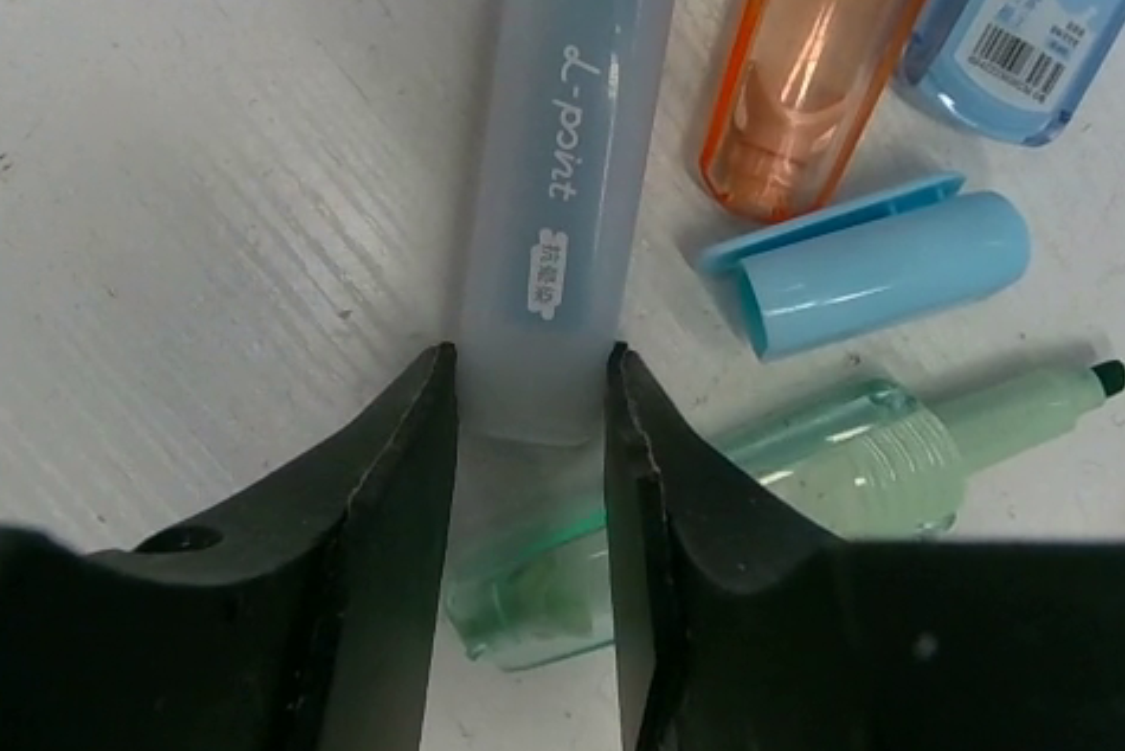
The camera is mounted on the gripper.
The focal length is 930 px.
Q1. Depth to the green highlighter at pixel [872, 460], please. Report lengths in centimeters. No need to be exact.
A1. I'd say 14 cm.

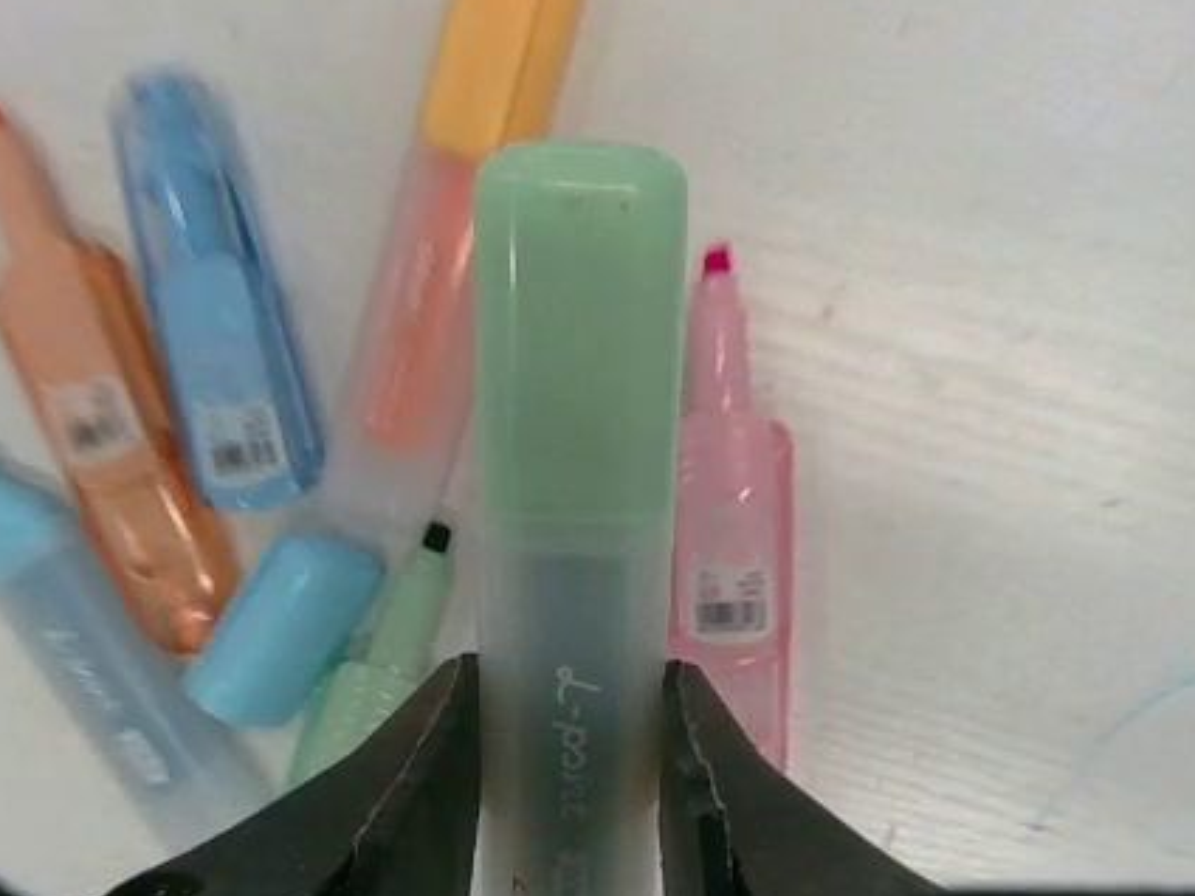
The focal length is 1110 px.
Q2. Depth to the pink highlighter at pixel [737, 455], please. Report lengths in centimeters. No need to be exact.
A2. I'd say 21 cm.

